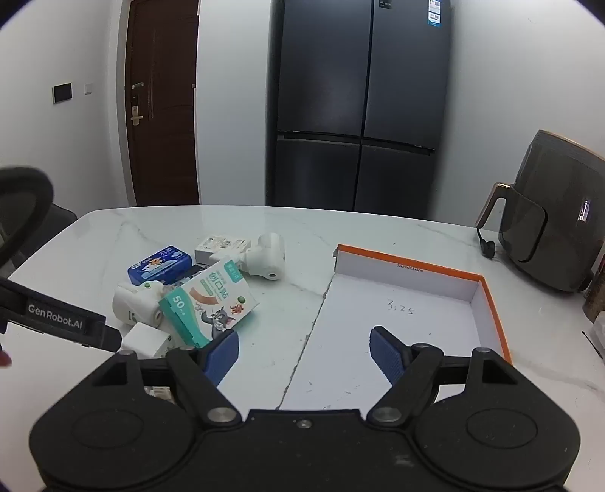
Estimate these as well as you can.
The camera depth at point (470, 304) is 36.6 centimeters.
Of point (410, 298) and point (383, 207), the camera is farther from point (383, 207).
The picture puts point (522, 252) at a depth of 42.8 centimeters.
From the viewpoint of this photo, point (469, 184) is 104.5 centimeters away.
Checking point (305, 204) against point (167, 64), the farther from the camera turns out to be point (167, 64).
The Euclidean distance from point (522, 252) to point (383, 207) measures 99.1 centimeters.
Point (305, 204) and point (167, 64) sit about 167.7 centimeters from each other.
